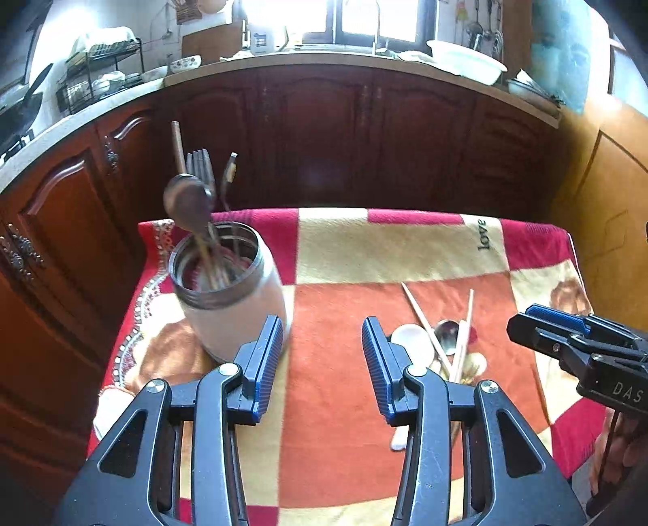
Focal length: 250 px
[request] Which is the closer of the two, the patchwork blanket at column 365, row 250 or the white spoon at column 412, row 339?
[reply] the white spoon
[request] Find the distance between the metal spoon at column 448, row 335 and the camera.
[reply] 263 mm
[request] how far between the metal spoon at column 448, row 335 and the white spoon at column 412, row 339
[reply] 47 mm
[request] If you measured from the camera, would the white utensil holder at column 239, row 315 or pixel column 506, row 380 be closer?
[reply] the white utensil holder at column 239, row 315
[request] I want to know how far pixel column 265, row 104 is from the camera.
[reply] 772 mm
[request] distance camera pixel column 508, row 239
[reply] 342 mm
